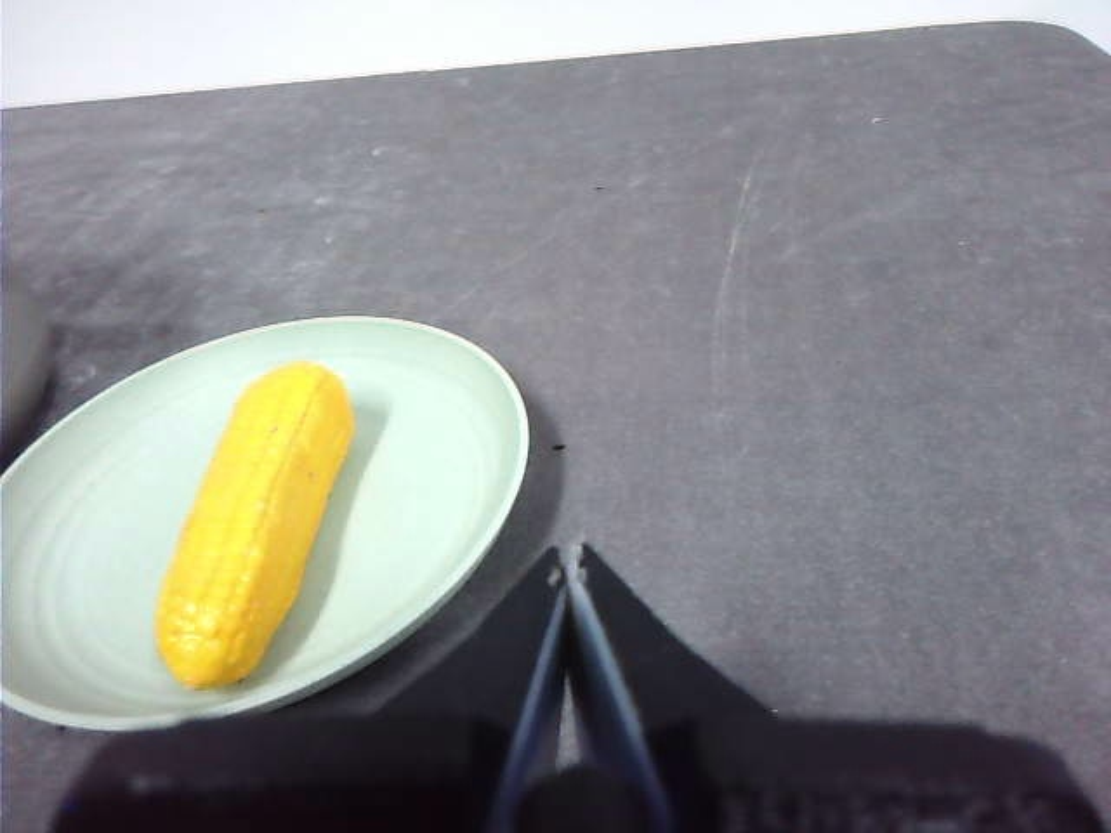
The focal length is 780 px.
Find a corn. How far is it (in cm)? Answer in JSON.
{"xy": [233, 577], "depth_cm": 23.3}
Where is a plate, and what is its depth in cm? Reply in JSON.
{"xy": [98, 495], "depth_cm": 31.0}
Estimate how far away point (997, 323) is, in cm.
34.8
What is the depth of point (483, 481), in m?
0.296
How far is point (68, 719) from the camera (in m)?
0.213
